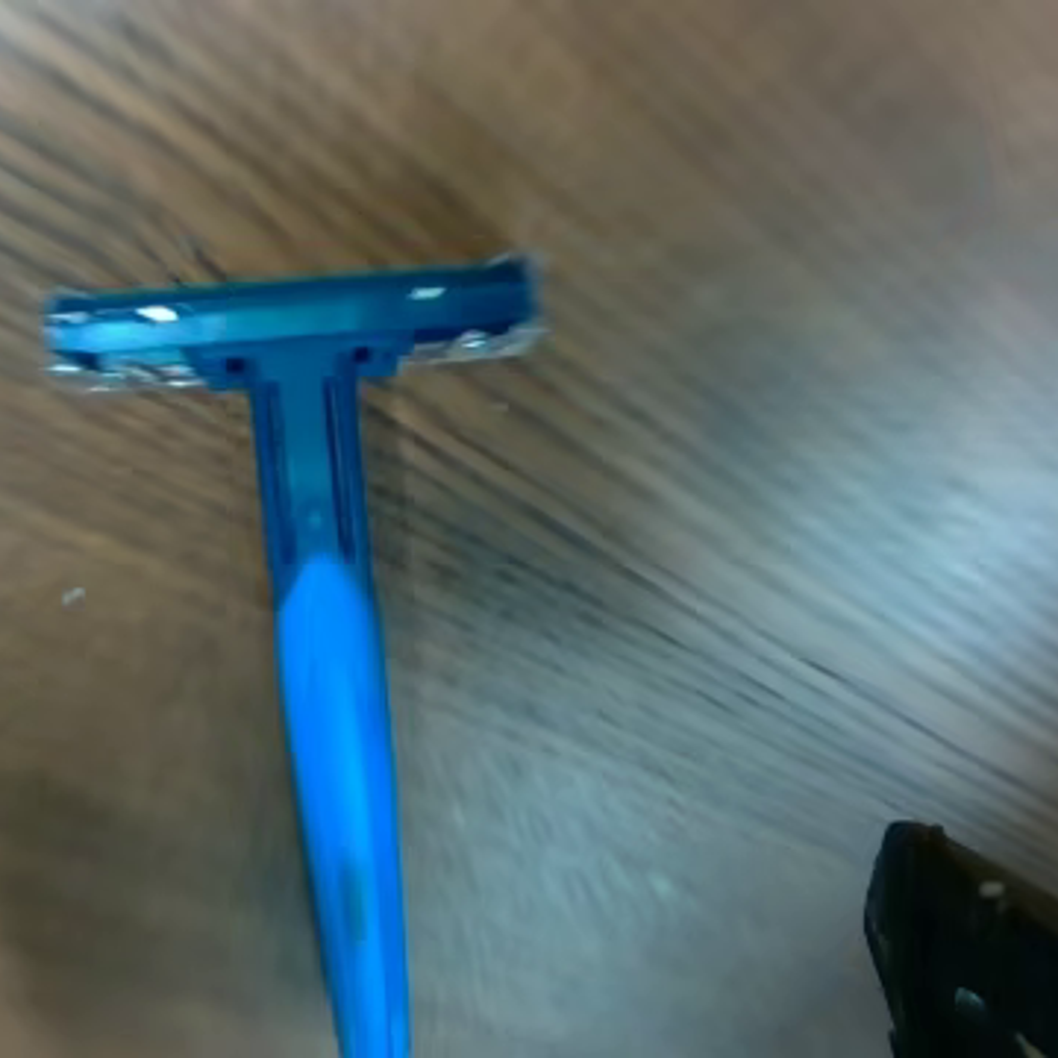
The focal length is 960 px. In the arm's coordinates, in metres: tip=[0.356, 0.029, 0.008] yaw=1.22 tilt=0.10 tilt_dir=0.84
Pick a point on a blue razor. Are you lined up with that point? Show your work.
Blue razor: at (286, 339)
Spot straight below the gripper: (396, 797)
Error right in the image ≈ -0.009 m
Error up in the image ≈ 0.051 m
Image right, in the arm's axes = (cos(yaw), sin(yaw)) = (cos(1.22), sin(1.22)) = (0.344, 0.939)
Image up, in the arm's axes = (-sin(yaw), cos(yaw)) = (-0.939, 0.344)
Move = error right × image right + error up × image up = -0.009 × (0.344, 0.939) + 0.051 × (-0.939, 0.344) = (-0.051, 0.009) m
Target = tip + move = (0.356, 0.029) + (-0.051, 0.009) = (0.305, 0.038) m
Distance to move = √((-0.051)² + 0.009²) = 0.052 m
Lined up (within 0.02 m)? 0.052 ≥ 0.02, so no
